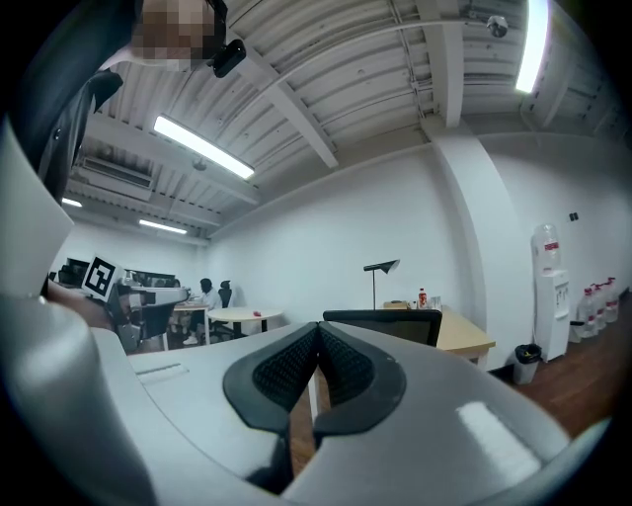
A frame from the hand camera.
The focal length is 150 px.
Query: Tell which is farther away: point (x=197, y=189) or point (x=410, y=134).
A) point (x=197, y=189)
B) point (x=410, y=134)
Result: A
Query: Tell me the distance from the camera to point (x=262, y=171).
A) 4.25 meters
B) 13.93 meters
C) 2.35 meters
D) 7.70 meters
Result: C
Query: 1.5 meters — is point (x=195, y=334) closer than that to the camera?
A) Yes
B) No
Result: B
Query: At what distance from the camera does point (x=389, y=200) appear?
A) 1.62 meters
B) 0.80 meters
Result: A
Query: Where along the depth axis is point (x=414, y=217), counting from the camera?
A) 0.34 meters
B) 0.71 meters
C) 1.46 meters
Result: C
